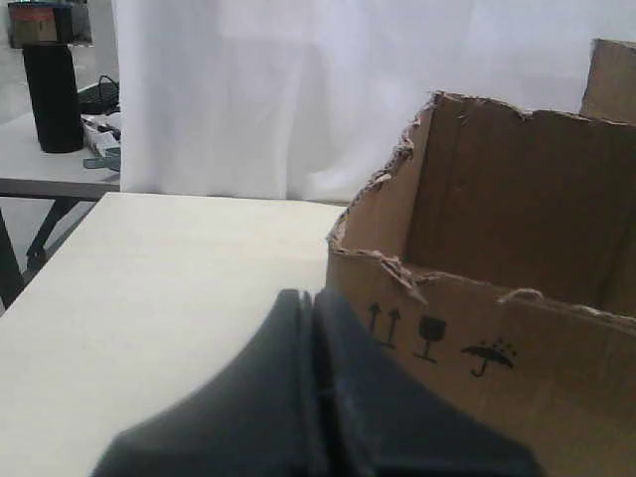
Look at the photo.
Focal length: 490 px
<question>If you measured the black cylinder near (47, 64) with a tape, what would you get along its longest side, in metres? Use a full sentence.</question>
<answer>At full length, the black cylinder near (47, 64) measures close to 0.182 metres.</answer>
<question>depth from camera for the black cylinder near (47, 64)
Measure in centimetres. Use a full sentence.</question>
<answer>In this image, the depth of the black cylinder near (47, 64) is roughly 83.0 centimetres.</answer>
